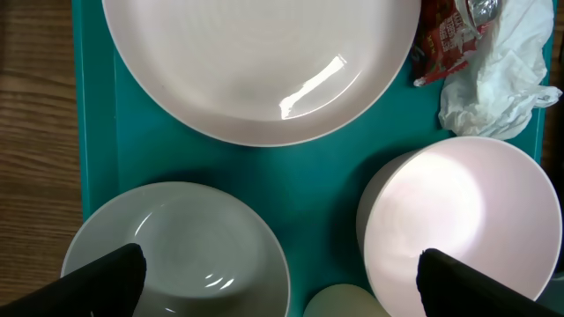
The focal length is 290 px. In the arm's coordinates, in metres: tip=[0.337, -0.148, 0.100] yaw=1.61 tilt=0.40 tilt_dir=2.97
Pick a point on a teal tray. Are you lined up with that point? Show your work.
Teal tray: at (300, 181)
Where the gripper would land: (267, 199)
Gap right in the image ~ 0.022 m
Gap up in the image ~ 0.011 m
Image right, in the arm's axes = (cos(yaw), sin(yaw)) = (cos(1.61), sin(1.61)) = (-0.039, 0.999)
Image up, in the arm's axes = (-sin(yaw), cos(yaw)) = (-0.999, -0.039)
Move = gap right * image right + gap up * image up = 0.022 * (-0.039, 0.999) + 0.011 * (-0.999, -0.039) = (-0.012, 0.022) m
Target = tip + move = (0.337, -0.148) + (-0.012, 0.022) = (0.325, -0.126) m
Distance to move = sqrt((-0.012)**2 + 0.022**2) = 0.025 m
Lined up (within 0.02 m)? 0.025 >= 0.02, so no
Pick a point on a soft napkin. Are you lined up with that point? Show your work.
Soft napkin: at (492, 95)
Where the gripper would land: (267, 199)
Gap right in the image ~ 0.136 m
Gap up in the image ~ 0.070 m
Image right, in the arm's axes = (cos(yaw), sin(yaw)) = (cos(1.61), sin(1.61)) = (-0.039, 0.999)
Image up, in the arm's axes = (-sin(yaw), cos(yaw)) = (-0.999, -0.039)
Move = gap right * image right + gap up * image up = 0.136 * (-0.039, 0.999) + 0.070 * (-0.999, -0.039) = (-0.075, 0.133) m
Target = tip + move = (0.337, -0.148) + (-0.075, 0.133) = (0.262, -0.015) m
Distance to move = sqrt((-0.075)**2 + 0.133**2) = 0.153 m
Lined up (within 0.02 m)? 0.153 >= 0.02, so no
